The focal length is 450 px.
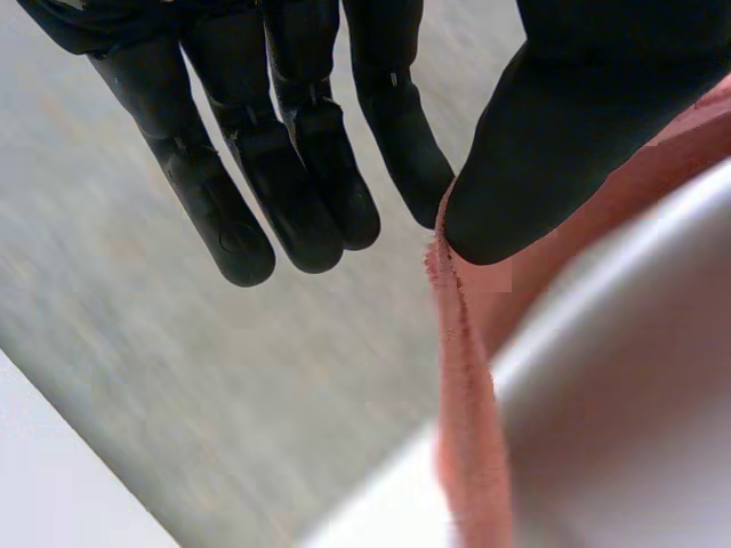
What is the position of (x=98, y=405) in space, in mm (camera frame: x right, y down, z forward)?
(-316, 151, 524)

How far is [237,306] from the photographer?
1.790 feet

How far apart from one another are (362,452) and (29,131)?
1.826 feet

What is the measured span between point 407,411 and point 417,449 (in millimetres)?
46

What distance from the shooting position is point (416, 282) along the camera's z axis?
571 mm

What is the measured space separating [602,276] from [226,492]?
0.541m

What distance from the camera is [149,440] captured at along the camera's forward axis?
0.528m

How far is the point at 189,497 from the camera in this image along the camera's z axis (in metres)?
0.531

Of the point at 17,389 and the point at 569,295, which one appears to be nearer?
the point at 17,389

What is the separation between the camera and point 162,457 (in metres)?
0.529

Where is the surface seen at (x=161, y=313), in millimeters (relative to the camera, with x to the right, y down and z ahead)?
(-246, 43, 536)

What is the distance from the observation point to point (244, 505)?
53.7 centimetres

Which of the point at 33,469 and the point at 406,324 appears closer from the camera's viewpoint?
the point at 33,469

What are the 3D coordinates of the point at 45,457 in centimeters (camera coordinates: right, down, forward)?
(-32.8, 18.3, 45.3)

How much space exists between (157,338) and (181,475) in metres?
0.166

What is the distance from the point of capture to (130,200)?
1.763ft

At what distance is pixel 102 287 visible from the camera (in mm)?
530

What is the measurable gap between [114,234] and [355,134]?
31.8cm

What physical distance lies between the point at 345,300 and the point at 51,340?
34.8 cm

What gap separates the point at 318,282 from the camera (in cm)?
55.7
